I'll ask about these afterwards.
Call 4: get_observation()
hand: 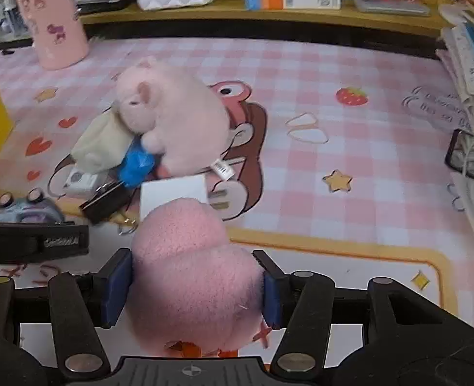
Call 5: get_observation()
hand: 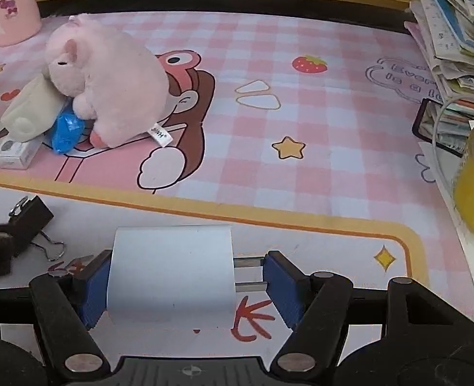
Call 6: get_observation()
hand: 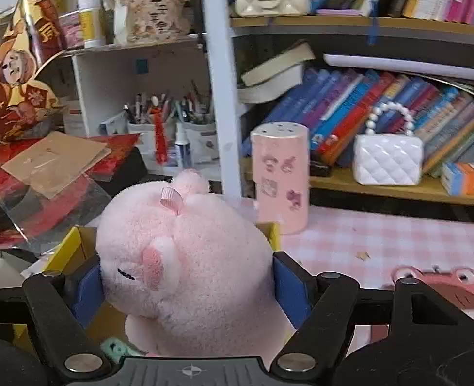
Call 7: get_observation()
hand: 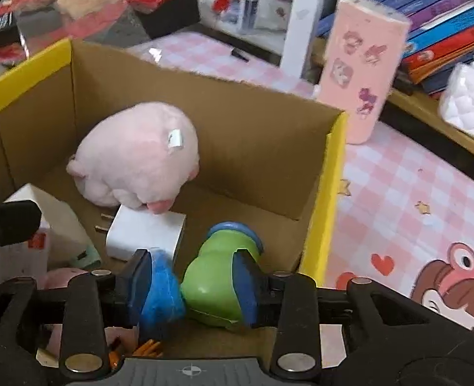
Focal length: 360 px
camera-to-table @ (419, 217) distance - 36.0 cm
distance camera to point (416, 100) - 47.6 cm
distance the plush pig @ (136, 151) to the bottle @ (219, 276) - 9.7 cm
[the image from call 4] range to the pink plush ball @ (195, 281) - 11.5 cm
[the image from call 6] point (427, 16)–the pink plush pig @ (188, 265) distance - 62.2 cm
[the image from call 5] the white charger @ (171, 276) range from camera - 12.3 cm
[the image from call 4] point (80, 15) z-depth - 56.5 cm
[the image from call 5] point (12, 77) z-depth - 37.0 cm
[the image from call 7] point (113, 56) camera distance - 26.6 cm
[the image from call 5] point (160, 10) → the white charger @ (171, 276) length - 47.7 cm
